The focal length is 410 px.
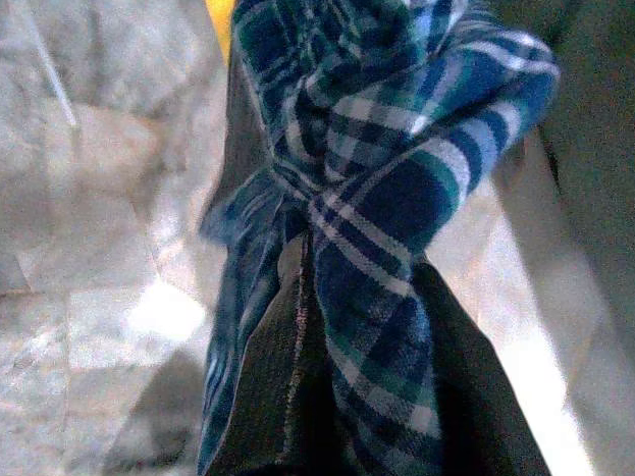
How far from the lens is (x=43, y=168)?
840 mm

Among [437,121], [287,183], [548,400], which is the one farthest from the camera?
[548,400]

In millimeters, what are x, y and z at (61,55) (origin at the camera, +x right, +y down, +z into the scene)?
(-595, -425, 937)

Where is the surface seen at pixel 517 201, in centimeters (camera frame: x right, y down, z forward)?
(39.1, -7.3, 79.8)

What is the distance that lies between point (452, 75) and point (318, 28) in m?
0.036

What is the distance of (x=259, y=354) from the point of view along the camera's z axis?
0.063 metres

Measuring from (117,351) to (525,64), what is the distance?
77.1 centimetres

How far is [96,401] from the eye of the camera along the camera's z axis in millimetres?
670

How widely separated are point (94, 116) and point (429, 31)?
983 millimetres

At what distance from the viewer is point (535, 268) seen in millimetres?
753

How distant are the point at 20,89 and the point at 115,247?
46.7 centimetres

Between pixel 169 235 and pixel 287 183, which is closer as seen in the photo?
pixel 287 183

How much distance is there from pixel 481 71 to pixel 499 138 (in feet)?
0.034

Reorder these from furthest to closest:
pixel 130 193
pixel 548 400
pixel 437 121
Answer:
pixel 130 193, pixel 548 400, pixel 437 121

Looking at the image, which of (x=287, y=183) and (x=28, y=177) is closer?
(x=287, y=183)

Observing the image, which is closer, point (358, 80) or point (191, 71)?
point (358, 80)

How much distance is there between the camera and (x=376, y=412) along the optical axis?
56 millimetres

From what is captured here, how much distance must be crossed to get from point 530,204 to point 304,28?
2.693 ft

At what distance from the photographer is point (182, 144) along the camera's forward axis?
851 millimetres

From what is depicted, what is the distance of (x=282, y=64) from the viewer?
0.098m

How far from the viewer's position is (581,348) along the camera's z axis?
2.308ft

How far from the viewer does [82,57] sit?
3.059ft

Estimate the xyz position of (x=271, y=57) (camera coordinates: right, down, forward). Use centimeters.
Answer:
(-1.1, -4.5, 10.1)
